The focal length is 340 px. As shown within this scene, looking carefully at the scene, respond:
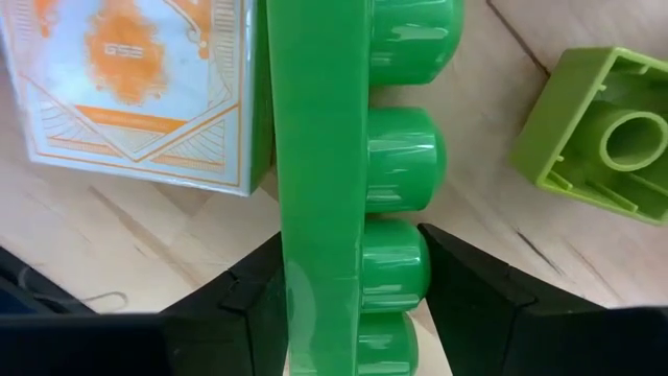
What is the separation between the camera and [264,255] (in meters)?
0.08

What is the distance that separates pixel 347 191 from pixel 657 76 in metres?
0.07

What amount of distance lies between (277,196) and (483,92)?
6.9cm

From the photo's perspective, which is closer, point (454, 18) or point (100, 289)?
point (454, 18)

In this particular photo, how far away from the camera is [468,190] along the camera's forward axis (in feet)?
0.34

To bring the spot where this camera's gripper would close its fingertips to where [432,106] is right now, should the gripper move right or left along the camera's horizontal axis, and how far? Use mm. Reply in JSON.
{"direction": "right", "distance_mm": 18}

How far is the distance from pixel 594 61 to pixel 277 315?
89mm

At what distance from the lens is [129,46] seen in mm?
80

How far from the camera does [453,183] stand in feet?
0.34

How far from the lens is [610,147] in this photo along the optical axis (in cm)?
8.1

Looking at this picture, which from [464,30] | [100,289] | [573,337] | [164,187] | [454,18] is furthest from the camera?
[100,289]

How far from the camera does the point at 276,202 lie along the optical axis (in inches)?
4.43

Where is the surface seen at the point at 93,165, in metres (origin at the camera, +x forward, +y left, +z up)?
(0.093, 0.066, 0.006)

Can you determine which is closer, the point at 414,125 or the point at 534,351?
the point at 534,351

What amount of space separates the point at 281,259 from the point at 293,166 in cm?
2.6

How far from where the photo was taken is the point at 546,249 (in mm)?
108

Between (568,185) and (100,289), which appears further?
(100,289)

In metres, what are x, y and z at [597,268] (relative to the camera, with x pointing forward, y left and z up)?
(0.108, -0.085, -0.026)

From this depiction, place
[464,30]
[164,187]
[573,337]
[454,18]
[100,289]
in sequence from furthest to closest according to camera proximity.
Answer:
[100,289]
[164,187]
[464,30]
[454,18]
[573,337]

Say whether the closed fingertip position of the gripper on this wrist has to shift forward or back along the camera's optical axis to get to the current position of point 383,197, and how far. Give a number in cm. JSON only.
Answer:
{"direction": "back", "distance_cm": 3.2}

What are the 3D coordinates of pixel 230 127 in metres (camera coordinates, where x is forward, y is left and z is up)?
(0.085, 0.025, 0.015)

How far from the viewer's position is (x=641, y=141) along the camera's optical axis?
78 mm

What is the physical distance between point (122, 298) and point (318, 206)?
11.5 centimetres

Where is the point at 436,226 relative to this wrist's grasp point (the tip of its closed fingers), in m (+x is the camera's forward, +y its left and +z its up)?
(0.000, -0.023, 0.006)

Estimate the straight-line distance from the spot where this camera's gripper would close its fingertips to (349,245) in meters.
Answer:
0.04

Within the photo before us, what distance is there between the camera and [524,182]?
101 millimetres
